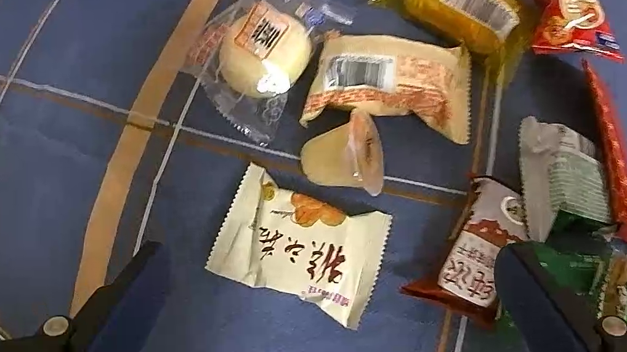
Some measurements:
> Determine whether the jelly cup at (347,155) or the round bun at (264,50) is closer to the camera. Answer in a sentence.
Of the jelly cup at (347,155) and the round bun at (264,50), nearest the camera position is the jelly cup.
> teleop here, will the jelly cup at (347,155) fit between the pads at 4 inches open?
Yes
